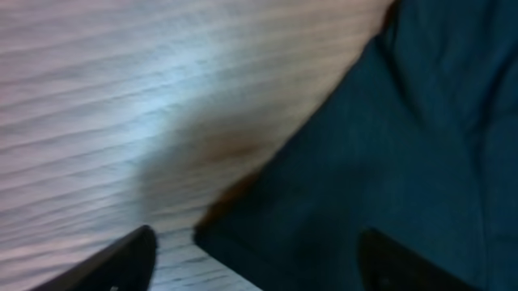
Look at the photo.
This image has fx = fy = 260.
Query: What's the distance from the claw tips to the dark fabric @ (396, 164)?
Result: 107 mm
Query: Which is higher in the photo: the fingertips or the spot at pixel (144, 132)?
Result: the spot at pixel (144, 132)
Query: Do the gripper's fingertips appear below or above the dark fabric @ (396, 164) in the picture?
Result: below
